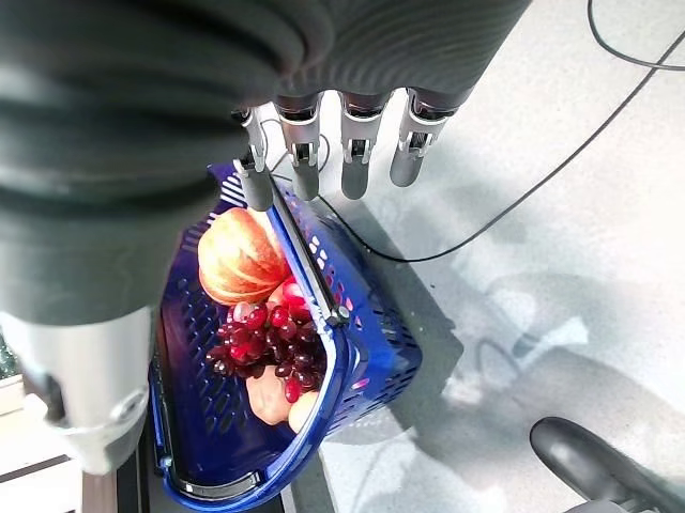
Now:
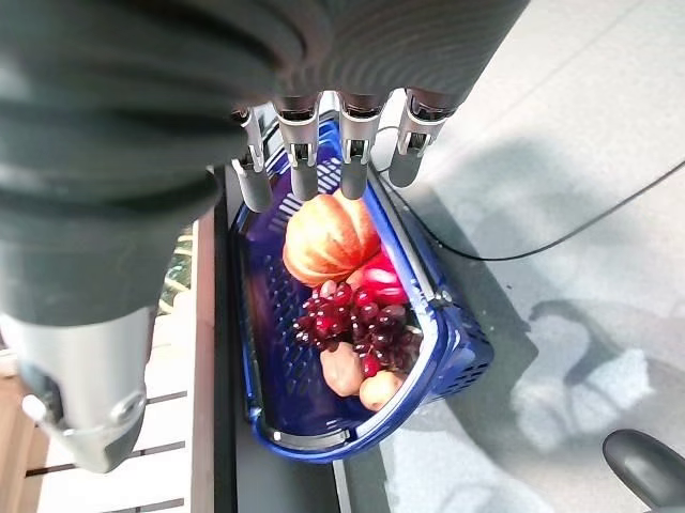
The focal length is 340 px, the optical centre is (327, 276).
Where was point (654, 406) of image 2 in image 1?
[571, 391]
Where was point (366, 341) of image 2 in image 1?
[289, 363]
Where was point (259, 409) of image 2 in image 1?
[170, 459]
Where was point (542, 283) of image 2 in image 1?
[461, 280]
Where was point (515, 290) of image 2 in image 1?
[438, 288]
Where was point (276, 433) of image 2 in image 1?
[187, 485]
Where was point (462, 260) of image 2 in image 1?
[389, 263]
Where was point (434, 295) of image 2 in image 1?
[330, 313]
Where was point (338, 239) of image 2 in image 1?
[253, 255]
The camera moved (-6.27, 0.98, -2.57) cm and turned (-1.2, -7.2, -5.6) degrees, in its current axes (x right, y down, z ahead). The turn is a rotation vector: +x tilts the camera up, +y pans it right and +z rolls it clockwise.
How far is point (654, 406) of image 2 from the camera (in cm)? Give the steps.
In image 1: (571, 391)
Lens distortion: small
Corrected for the turn = (571, 391) rotated by (1.2, 7.2, 5.6) degrees = (626, 422)
Disparity in x = 626 - 654 = -28 px
Pixels from centre = 626 - 327 = 299 px
Depth = (focal length * move right - pixels from centre * move ahead) / disparity = (340 * (-6.27) - 299 * (-2.57)) / (-28) = (-2131.8 - (-768.43)) / (-28) = -1363.37 / (-28) = 48.7 cm
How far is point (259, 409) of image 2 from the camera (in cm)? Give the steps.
In image 1: (170, 459)
Lens distortion: small
Corrected for the turn = (170, 459) rotated by (1.2, 7.2, 5.6) degrees = (205, 428)
Disparity in x = 205 - 259 = -54 px
Pixels from centre = 205 - 327 = -122 px
Depth = (focal length * move right - pixels from centre * move ahead) / disparity = (340 * (-6.27) - (-122) * (-2.57)) / (-54) = (-2131.8 - 313.54) / (-54) = -2445.34 / (-54) = 45.3 cm
